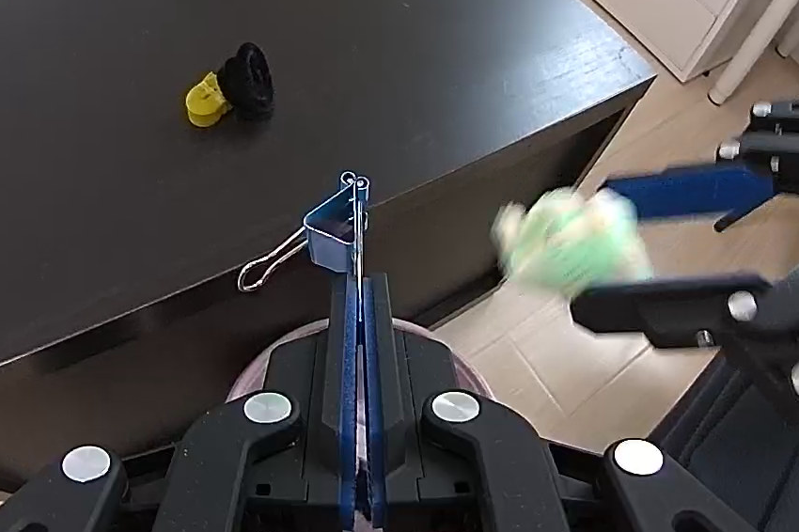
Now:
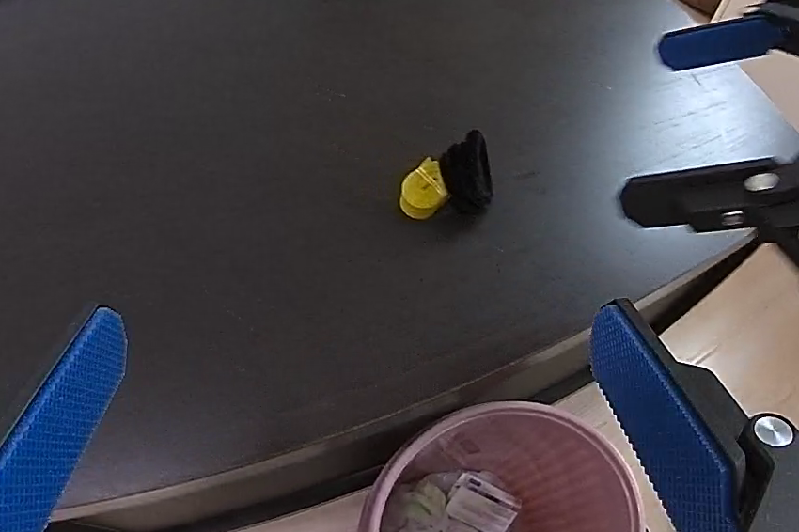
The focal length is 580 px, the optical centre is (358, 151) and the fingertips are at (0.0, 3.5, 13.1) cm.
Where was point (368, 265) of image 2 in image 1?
[159, 170]
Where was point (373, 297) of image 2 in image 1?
[161, 197]
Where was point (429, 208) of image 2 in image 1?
[211, 116]
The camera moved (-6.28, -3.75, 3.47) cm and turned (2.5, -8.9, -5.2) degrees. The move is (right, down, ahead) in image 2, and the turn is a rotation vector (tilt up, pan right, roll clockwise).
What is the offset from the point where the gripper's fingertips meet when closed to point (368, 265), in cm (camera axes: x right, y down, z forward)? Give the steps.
Same point in image 1: (159, 170)
Lens distortion: too large to triangulate
Estimated depth ≈ 26.1 cm
Right of the camera = (x - centre x) * depth / focal length = (368 - 358) * 26.1 / 580 = 0.5 cm
Down from the camera = (y - centre y) * depth / focal length = (265 - 151) * 26.1 / 580 = 5.1 cm
From the fingertips = (right, down, depth) - fingertips = (0.5, 5.1, 26.1) - (0.0, 3.5, 13.1) = (0.5, 1.6, 13.0) cm
Would closing now pinch that exact spot? no
